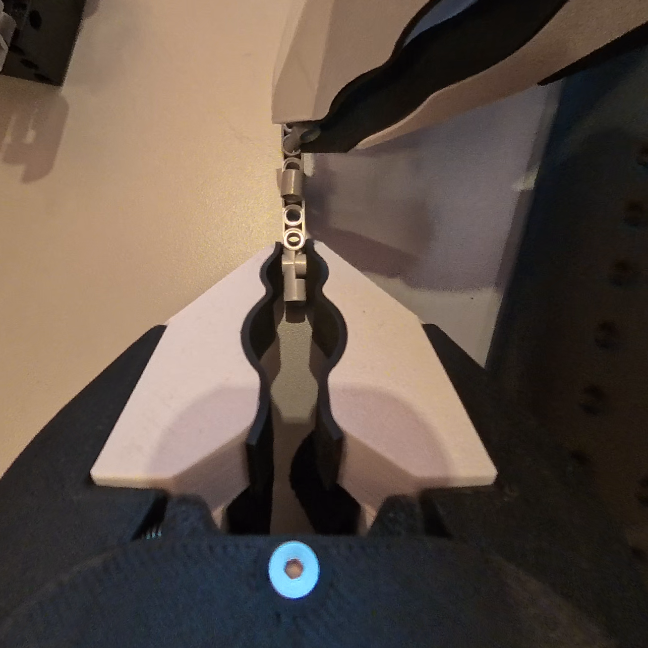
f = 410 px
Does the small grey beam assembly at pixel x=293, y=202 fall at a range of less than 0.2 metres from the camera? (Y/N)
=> Y
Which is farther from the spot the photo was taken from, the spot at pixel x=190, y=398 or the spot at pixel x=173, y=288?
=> the spot at pixel x=173, y=288
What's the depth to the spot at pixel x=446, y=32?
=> roughly 0.090 metres
